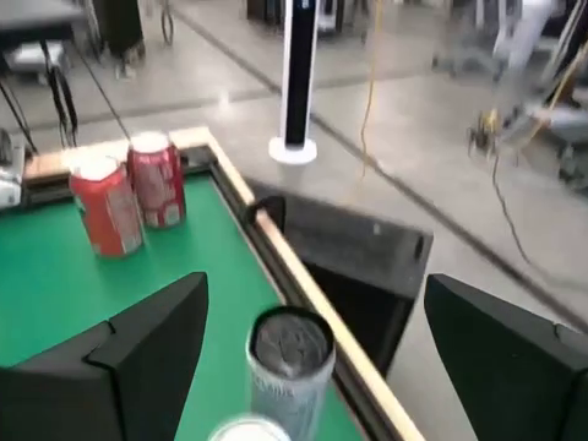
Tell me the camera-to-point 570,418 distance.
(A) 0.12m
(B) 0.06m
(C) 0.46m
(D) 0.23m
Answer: B
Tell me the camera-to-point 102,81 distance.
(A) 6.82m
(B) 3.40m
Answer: B
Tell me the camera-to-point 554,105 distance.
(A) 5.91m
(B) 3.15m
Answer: B
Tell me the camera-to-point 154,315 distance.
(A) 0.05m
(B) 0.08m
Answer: B
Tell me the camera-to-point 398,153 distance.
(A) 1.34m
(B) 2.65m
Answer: B
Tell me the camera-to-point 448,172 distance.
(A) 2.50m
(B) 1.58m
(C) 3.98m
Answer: A
